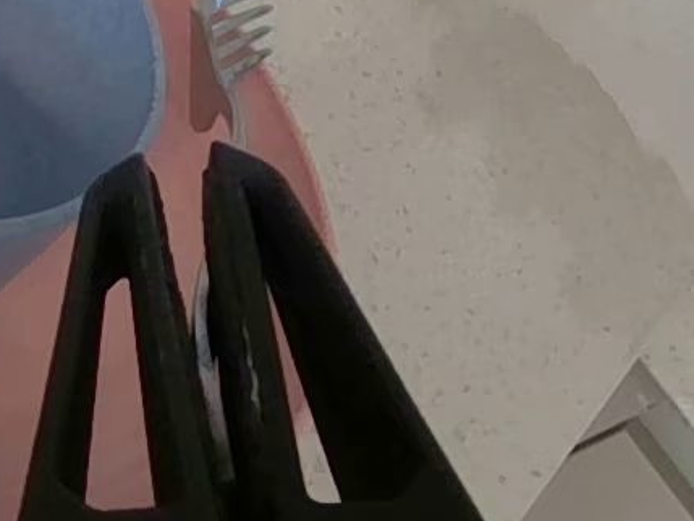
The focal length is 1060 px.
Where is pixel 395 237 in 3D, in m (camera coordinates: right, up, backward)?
(0.012, 0.007, -0.332)

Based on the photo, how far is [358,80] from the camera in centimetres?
37.3

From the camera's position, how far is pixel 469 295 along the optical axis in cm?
34.4

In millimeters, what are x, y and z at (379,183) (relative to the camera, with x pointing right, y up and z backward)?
(8, 24, -343)

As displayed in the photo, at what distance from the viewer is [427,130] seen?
0.386 meters

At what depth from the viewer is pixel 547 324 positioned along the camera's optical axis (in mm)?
368

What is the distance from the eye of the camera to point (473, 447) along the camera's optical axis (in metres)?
0.300

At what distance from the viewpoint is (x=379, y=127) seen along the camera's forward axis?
36.4cm

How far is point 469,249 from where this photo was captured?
0.359 m

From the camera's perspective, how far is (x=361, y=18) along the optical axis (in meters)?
0.403

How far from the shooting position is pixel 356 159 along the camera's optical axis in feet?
1.121
